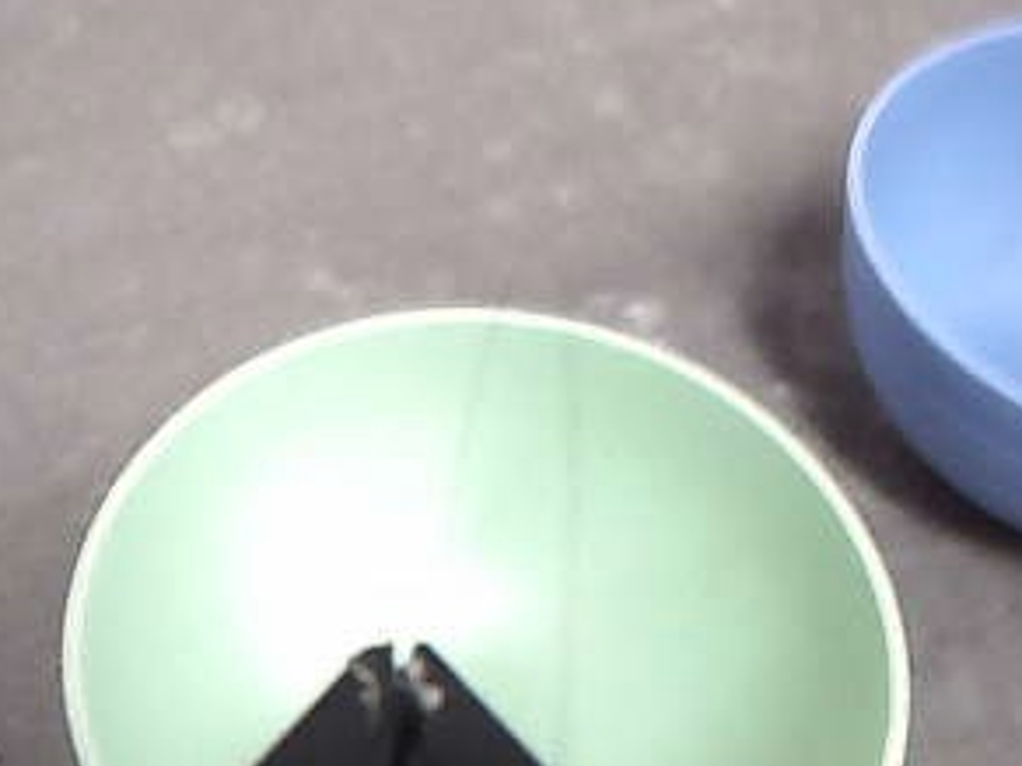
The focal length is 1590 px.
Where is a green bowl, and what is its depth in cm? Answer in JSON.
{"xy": [547, 498], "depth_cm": 35.4}
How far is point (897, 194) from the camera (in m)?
0.404
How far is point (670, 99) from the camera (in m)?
0.499
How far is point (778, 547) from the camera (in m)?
0.319
